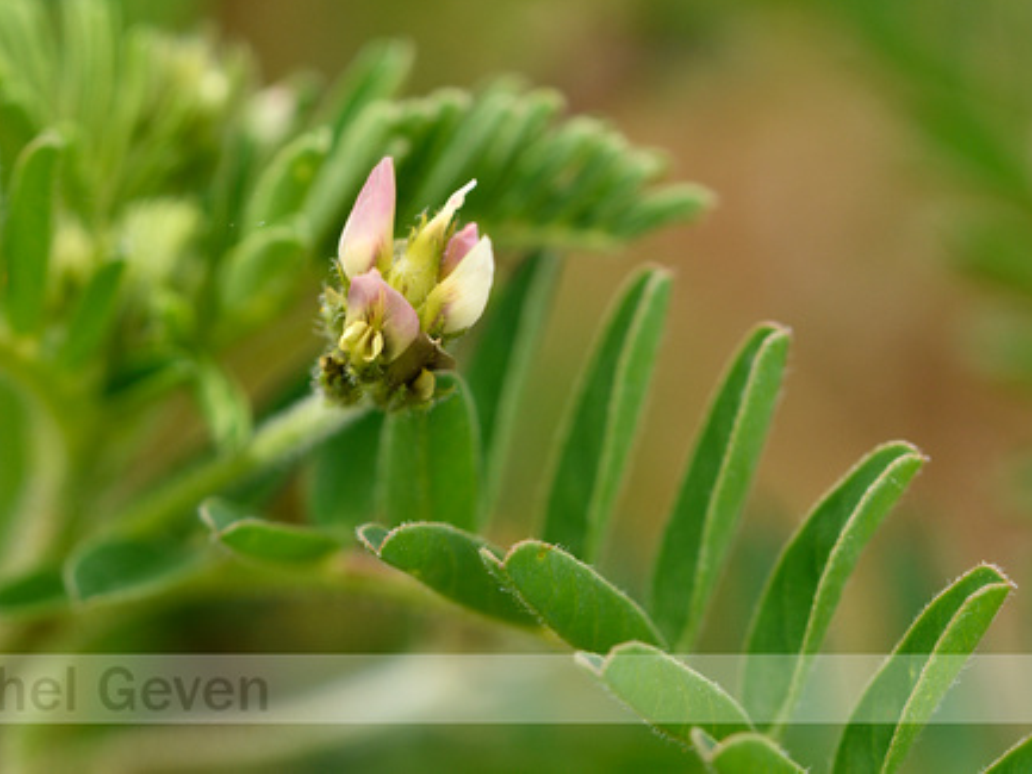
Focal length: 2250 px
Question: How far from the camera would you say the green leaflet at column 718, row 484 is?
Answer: roughly 11.2 centimeters

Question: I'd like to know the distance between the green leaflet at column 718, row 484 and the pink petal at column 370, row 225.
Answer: roughly 2.5 centimeters

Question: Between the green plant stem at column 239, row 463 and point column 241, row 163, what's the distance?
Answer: roughly 2.0 centimeters

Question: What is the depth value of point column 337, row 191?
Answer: roughly 11.9 centimeters

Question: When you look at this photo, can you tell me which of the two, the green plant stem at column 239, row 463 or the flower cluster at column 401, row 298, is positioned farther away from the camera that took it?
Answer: the green plant stem

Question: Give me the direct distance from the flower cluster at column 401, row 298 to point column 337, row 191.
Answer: roughly 2.3 centimeters

